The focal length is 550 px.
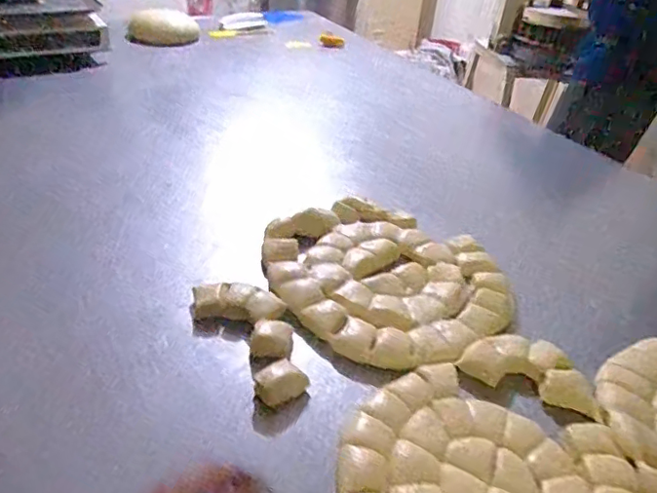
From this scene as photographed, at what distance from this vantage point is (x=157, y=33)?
1365 mm

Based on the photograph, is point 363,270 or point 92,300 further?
point 92,300

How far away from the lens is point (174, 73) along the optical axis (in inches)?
51.11

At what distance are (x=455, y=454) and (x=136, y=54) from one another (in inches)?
47.32

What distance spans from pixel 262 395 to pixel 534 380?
29.0 centimetres

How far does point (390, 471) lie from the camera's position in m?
0.477

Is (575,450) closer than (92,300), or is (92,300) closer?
(575,450)

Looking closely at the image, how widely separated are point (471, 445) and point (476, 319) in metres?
0.193

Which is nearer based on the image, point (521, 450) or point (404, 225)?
point (521, 450)

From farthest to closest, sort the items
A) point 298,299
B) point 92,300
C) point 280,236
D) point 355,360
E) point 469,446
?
point 92,300 > point 280,236 > point 298,299 > point 355,360 > point 469,446

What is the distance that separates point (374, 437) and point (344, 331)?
143 mm

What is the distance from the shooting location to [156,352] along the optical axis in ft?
1.976

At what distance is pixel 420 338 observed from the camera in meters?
0.620

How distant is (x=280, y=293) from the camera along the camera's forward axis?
0.662 meters

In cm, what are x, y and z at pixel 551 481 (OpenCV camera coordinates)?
(19.4, 20.5, 48.2)

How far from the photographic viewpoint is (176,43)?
4.673 ft

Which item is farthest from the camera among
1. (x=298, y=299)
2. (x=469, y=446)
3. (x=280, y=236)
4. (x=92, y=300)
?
(x=92, y=300)

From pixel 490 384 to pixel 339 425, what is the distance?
0.566ft

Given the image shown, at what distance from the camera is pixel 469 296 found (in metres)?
0.687

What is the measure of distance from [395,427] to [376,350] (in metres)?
0.104

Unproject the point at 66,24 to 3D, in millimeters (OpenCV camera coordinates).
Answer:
(-602, -510, 1270)

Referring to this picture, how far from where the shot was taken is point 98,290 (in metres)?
1.213

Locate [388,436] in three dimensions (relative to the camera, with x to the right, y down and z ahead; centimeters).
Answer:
(5.5, 17.4, 50.4)
